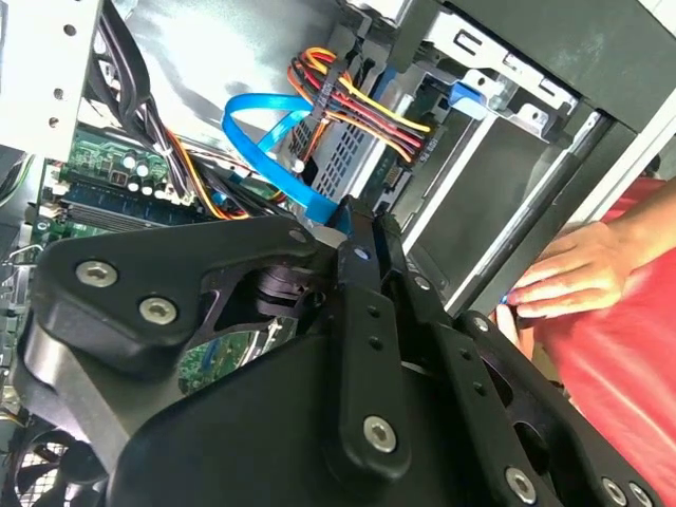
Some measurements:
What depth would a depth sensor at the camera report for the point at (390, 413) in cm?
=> About 6.7cm.
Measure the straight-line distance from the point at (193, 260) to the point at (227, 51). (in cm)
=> About 24.9cm.
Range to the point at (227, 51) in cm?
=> About 28.6cm.
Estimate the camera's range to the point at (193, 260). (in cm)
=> About 8.4cm.
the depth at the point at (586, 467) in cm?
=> About 8.0cm.
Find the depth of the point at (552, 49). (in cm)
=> About 15.9cm.
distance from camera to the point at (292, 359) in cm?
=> About 7.8cm.
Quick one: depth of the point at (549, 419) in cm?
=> About 9.3cm.
